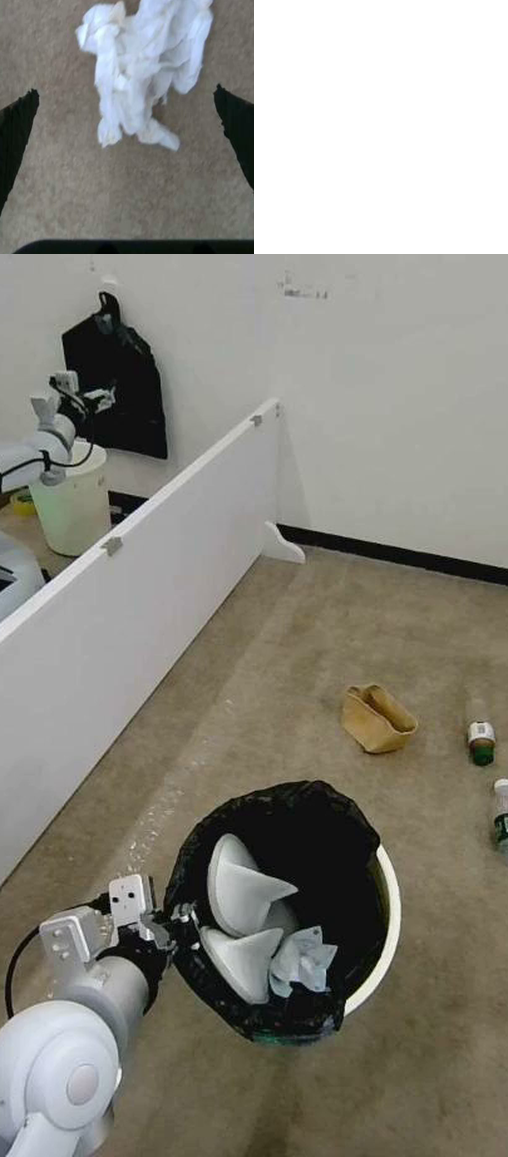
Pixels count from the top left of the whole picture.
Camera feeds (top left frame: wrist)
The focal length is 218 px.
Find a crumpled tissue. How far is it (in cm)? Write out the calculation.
Location: (145, 53)
Edge pixels: (77, 39), (200, 69)
Size in pixels = √((200 - 77)² + (69 - 39)²) = 127 px
Physical size ≈ 8.3 cm
Depth = focal length × physical size / size in pixels = 218 × 8.3 / 127 = 14.2 cm
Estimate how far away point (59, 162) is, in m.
0.185
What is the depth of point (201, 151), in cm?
15.6
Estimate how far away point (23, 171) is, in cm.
19.3
